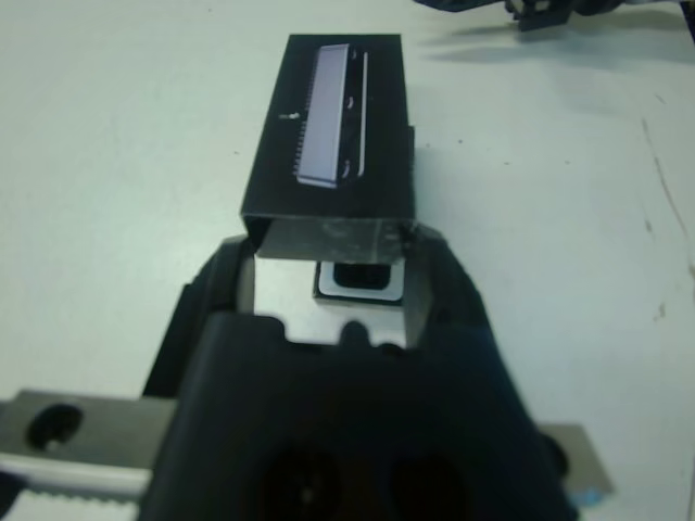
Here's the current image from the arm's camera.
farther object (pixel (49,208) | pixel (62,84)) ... pixel (62,84)
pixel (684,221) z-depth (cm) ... 18
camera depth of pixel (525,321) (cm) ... 17
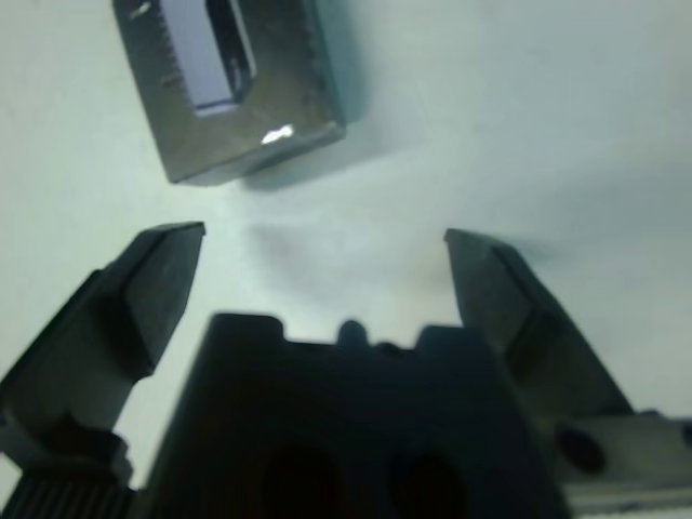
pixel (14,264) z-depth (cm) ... 15
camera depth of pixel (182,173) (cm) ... 10
